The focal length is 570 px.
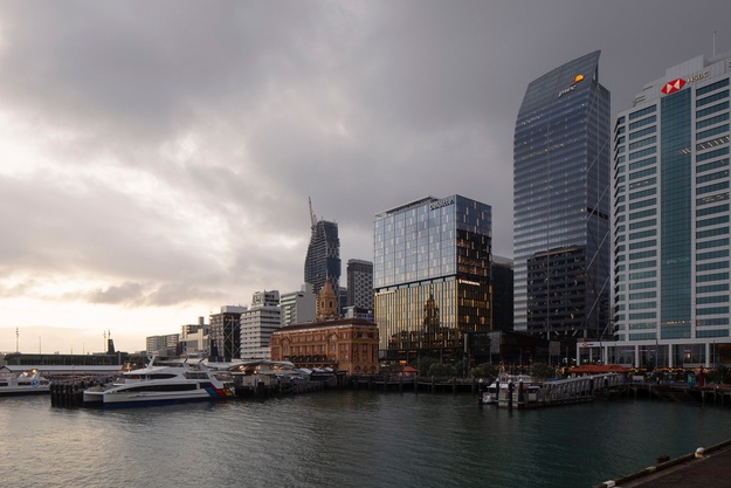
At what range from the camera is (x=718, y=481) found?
103 feet

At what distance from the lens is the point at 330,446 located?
5981cm

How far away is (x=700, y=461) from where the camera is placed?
36339 millimetres

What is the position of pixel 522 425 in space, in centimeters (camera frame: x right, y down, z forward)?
(2064, 2396, 7430)

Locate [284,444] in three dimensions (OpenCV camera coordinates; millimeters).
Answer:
(-8805, 21907, 61740)

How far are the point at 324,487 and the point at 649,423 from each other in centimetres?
5263

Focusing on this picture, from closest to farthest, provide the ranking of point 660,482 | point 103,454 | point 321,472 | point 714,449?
point 660,482 → point 714,449 → point 321,472 → point 103,454

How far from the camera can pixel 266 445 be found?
201ft

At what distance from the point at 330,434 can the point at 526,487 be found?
29.7 m

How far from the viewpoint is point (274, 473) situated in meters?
48.7

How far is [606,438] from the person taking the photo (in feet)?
208

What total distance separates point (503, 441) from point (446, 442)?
21.2ft

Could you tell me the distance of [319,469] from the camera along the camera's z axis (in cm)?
4922

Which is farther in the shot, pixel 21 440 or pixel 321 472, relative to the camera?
pixel 21 440

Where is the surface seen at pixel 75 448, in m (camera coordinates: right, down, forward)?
(-30.89, 21.87, 60.36)

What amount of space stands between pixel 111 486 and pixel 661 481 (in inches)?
1560

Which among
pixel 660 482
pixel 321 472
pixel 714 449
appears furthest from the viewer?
pixel 321 472

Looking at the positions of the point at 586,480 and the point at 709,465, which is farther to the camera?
the point at 586,480

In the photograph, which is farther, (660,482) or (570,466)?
(570,466)

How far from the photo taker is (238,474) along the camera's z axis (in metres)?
48.3

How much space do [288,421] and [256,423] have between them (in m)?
4.38

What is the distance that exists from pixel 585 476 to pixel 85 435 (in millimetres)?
56768

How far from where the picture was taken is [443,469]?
48.8 meters
